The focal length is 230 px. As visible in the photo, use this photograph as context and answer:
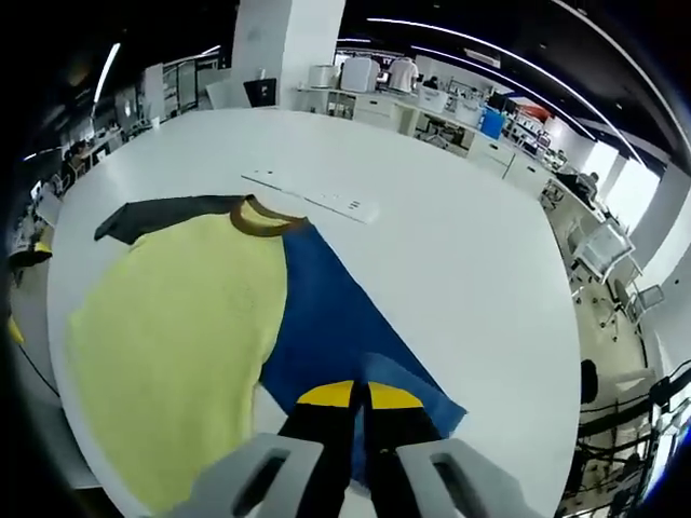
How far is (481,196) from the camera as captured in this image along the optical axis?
491 millimetres

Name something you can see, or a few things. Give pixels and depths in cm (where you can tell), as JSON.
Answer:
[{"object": "pillar", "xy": [270, 50]}, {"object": "blue sleeve", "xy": [324, 313], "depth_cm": 22.7}, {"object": "thin white strip", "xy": [313, 196], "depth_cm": 36.4}, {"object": "brown collar", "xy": [265, 219], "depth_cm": 30.5}]

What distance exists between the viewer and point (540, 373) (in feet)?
0.699

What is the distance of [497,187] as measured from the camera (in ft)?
1.891

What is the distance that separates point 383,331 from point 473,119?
218.8 cm

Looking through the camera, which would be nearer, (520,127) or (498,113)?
(498,113)

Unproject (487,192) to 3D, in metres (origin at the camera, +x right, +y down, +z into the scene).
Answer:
(0.359, -0.230, 0.521)

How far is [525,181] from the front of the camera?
4.895 ft

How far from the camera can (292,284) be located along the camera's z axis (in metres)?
0.243

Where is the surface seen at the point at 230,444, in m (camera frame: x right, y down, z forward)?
(-0.108, 0.143, 0.132)

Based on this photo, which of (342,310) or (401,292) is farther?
(401,292)

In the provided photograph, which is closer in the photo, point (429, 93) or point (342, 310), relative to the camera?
point (342, 310)

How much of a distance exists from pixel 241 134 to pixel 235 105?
4.099 feet

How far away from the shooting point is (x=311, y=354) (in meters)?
0.198

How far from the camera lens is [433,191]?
0.451 m

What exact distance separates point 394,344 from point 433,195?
34.3 centimetres

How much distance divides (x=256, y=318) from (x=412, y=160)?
1.844 feet

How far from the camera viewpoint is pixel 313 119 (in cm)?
73.0
